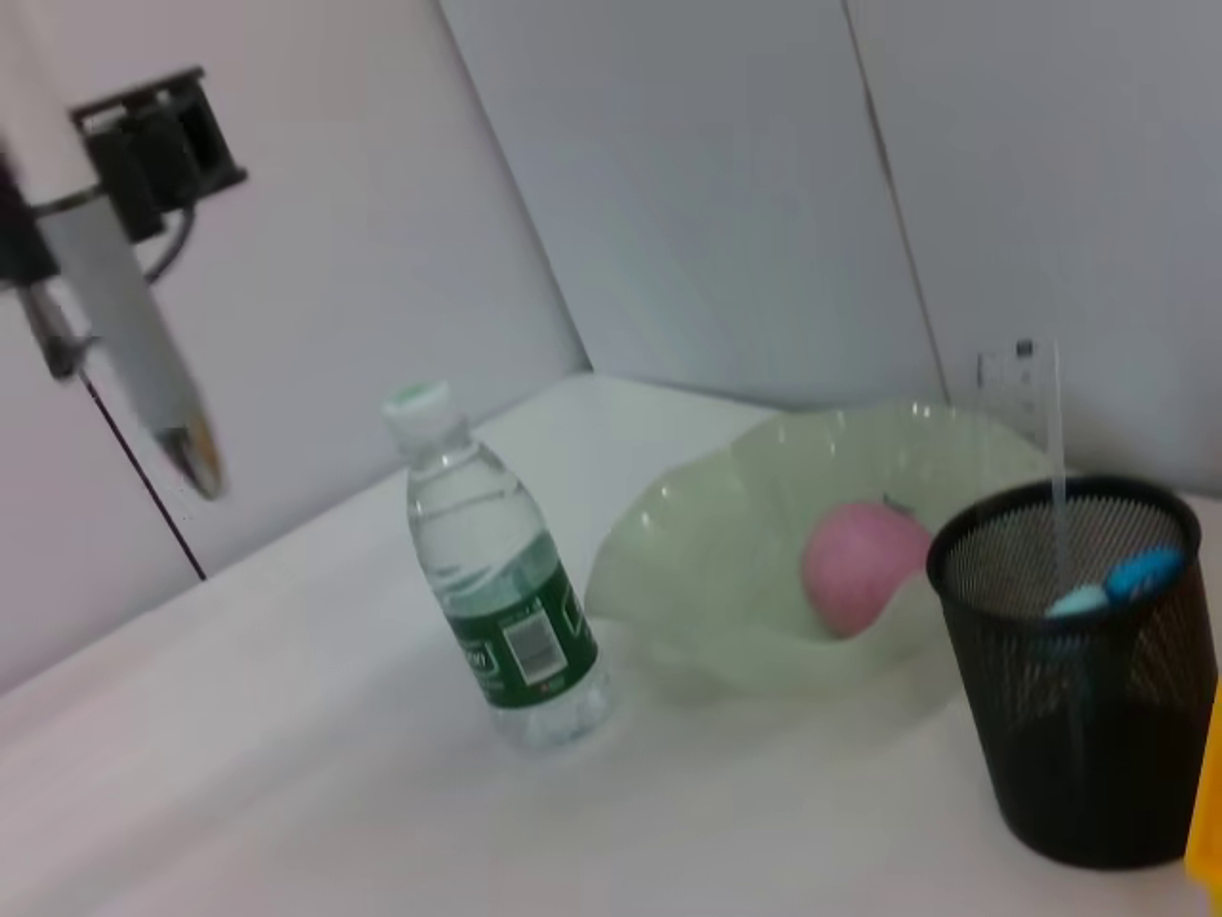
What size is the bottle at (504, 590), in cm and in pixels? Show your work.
Physical size ≈ 18.0 cm
Opposite edges: (409, 388), (574, 737)
Size in pixels = √((574 − 409)² + (737 − 388)²) = 386 px
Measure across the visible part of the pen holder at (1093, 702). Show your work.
Physical size ≈ 11.4 cm
Opposite edges: (1060, 519), (1102, 868)
Size in pixels = √((1102 − 1060)² + (868 − 519)²) = 352 px
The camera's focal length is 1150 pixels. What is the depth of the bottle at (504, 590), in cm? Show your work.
Distance from the camera = focal length × physical size ÷ size in pixels = 1150 × 18.0 ÷ 386 = 53.6 cm
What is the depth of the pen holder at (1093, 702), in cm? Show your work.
Distance from the camera = focal length × physical size ÷ size in pixels = 1150 × 11.4 ÷ 352 = 37.2 cm
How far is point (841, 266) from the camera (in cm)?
67.9
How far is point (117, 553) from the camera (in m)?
0.867
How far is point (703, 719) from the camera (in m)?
0.526
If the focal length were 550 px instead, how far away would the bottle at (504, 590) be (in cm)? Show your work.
Distance from the camera = focal length × physical size ÷ size in pixels = 550 × 18.0 ÷ 386 = 25.6 cm
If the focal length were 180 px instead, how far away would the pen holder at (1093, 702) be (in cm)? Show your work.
Distance from the camera = focal length × physical size ÷ size in pixels = 180 × 11.4 ÷ 352 = 5.8 cm
